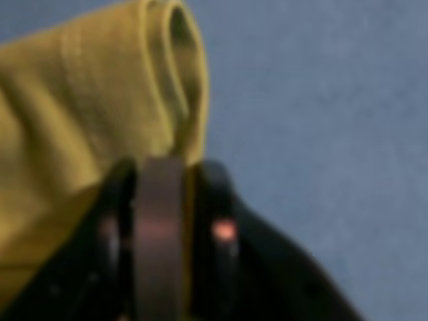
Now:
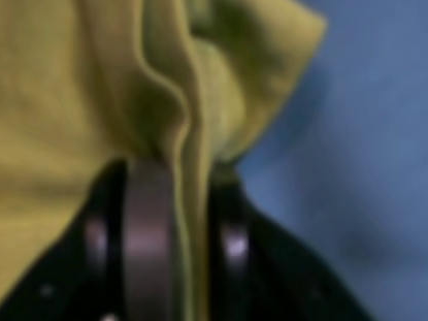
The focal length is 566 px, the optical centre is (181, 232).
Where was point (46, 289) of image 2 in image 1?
on the gripper
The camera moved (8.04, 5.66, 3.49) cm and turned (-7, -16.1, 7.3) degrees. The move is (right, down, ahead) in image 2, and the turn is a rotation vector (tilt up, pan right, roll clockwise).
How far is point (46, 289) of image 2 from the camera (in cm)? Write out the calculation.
Match in image 1: it moves with the camera, so can't triangulate
Estimated depth ≈ 7.9 cm
